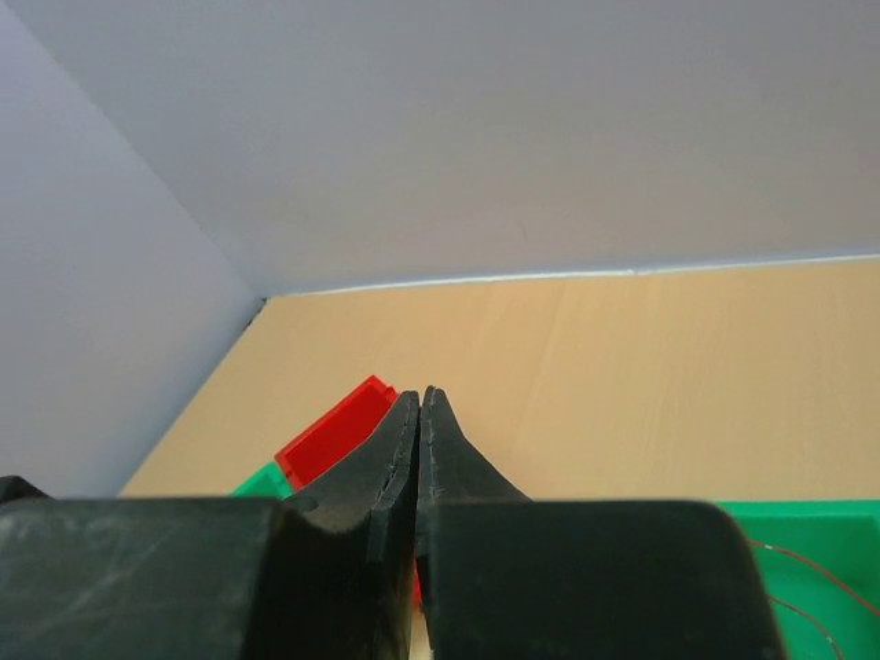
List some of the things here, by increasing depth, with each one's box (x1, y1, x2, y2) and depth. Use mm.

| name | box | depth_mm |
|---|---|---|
| green plastic bin | [719, 500, 880, 660] | 287 |
| green plastic block | [232, 461, 293, 499] | 483 |
| red plastic block | [275, 375, 397, 491] | 509 |

